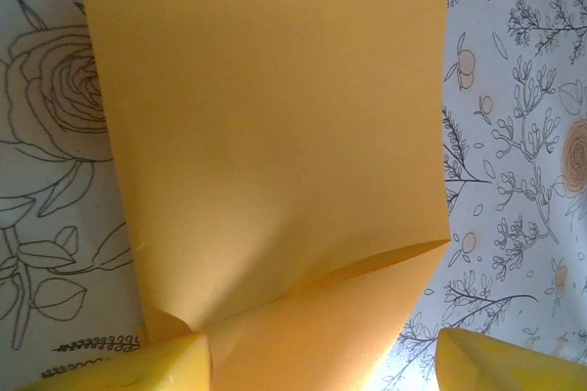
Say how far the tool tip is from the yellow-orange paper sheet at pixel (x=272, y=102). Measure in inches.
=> about 2.4 inches
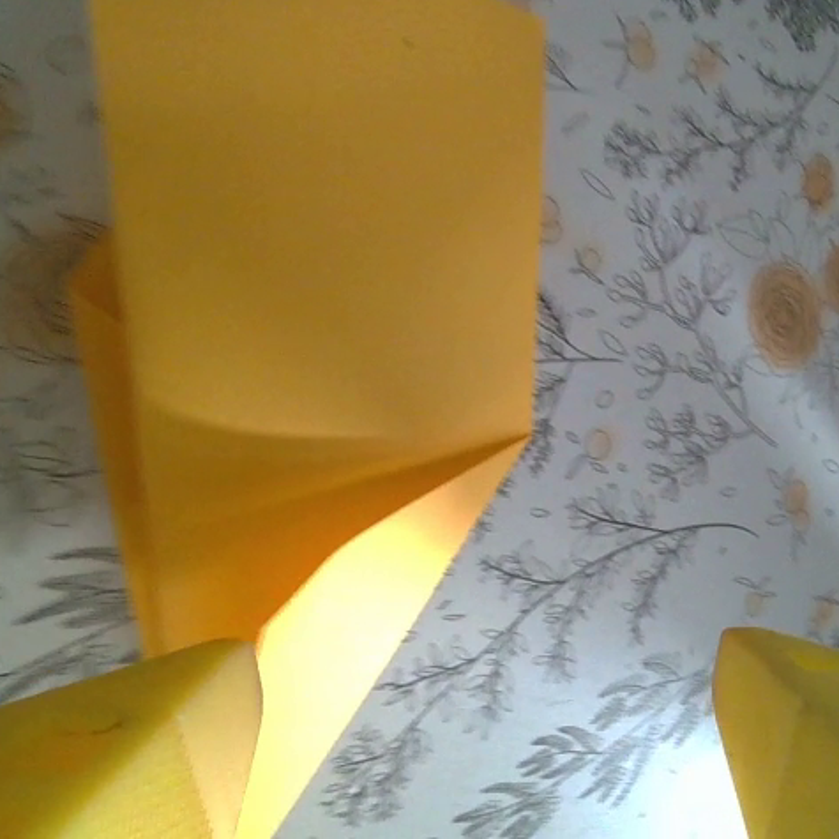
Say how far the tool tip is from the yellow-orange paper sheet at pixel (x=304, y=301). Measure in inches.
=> about 3.1 inches
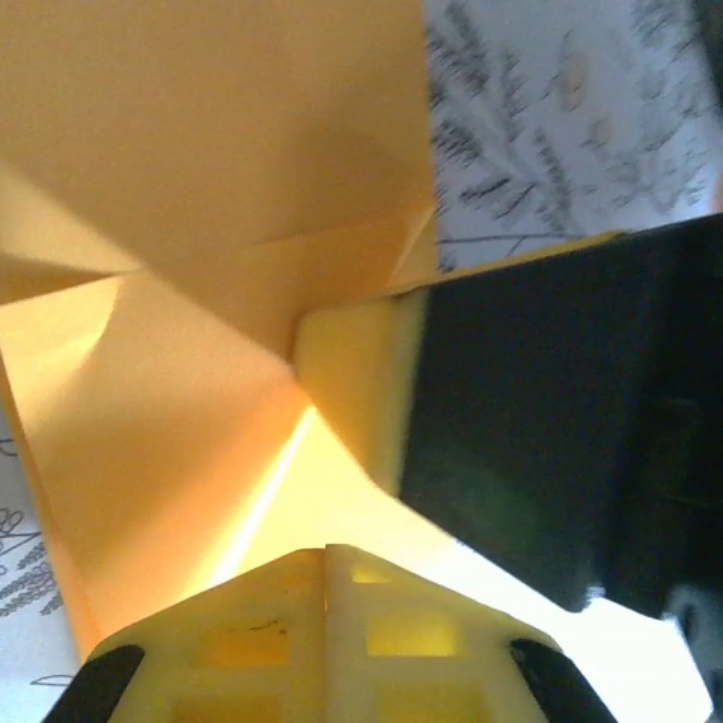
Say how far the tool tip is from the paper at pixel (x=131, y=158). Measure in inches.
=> about 3.1 inches
